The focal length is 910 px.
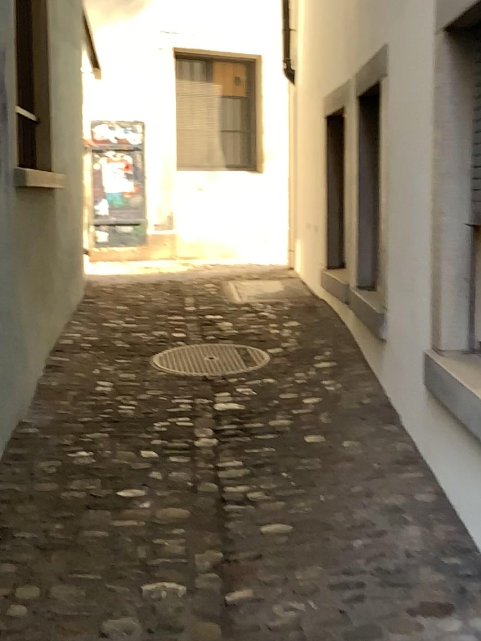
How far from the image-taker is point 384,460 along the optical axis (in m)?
3.60

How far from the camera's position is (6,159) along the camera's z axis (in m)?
4.04

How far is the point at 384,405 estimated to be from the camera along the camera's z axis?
14.2ft

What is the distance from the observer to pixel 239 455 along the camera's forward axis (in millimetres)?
3707

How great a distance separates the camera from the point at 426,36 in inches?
128

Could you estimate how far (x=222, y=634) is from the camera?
2442 mm

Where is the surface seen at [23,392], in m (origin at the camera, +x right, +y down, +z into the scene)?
(-1.04, 0.35, 4.43)

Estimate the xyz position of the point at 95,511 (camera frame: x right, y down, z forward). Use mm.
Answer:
(-498, 656, 3181)

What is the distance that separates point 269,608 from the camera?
2.56 metres

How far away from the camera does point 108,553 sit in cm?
288

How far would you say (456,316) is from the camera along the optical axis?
3.29 meters

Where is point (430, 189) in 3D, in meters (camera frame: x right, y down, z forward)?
(0.71, -0.49, 3.36)
